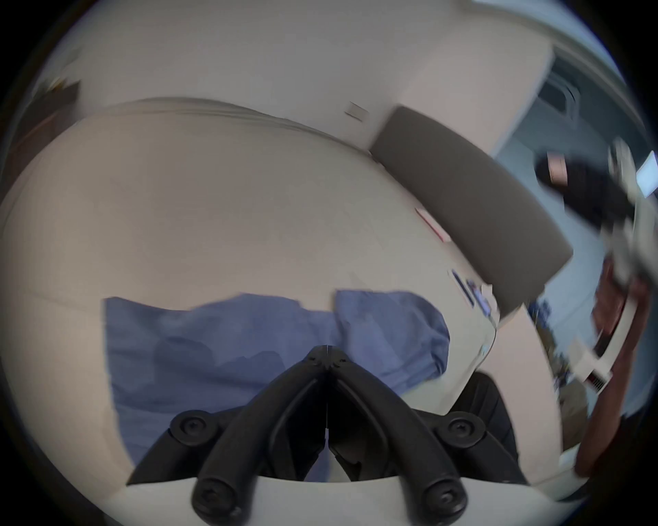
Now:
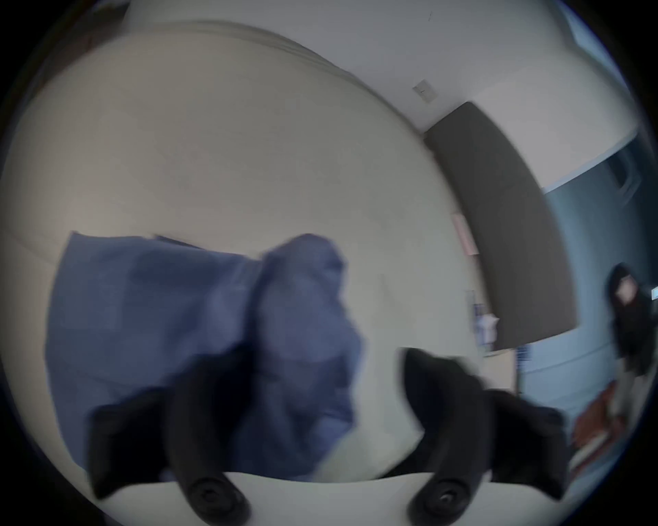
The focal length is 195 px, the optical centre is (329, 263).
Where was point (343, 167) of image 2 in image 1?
[300, 208]
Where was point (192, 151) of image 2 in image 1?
[187, 225]
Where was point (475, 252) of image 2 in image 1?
[448, 236]
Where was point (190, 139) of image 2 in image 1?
[183, 217]
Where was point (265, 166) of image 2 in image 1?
[242, 224]
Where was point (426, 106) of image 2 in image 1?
[362, 126]
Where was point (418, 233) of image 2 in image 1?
[380, 238]
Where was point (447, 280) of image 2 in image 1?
[423, 267]
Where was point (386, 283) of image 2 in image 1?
[359, 282]
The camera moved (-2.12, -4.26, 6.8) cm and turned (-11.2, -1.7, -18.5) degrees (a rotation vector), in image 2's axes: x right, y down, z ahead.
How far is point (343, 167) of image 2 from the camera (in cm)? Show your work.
Same point in image 1: (300, 208)
Lens distortion: too large to triangulate
Depth: about 29.7 cm
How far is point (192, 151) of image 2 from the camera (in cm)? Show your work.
Same point in image 1: (187, 225)
Lens distortion: too large to triangulate
Depth: about 15.0 cm
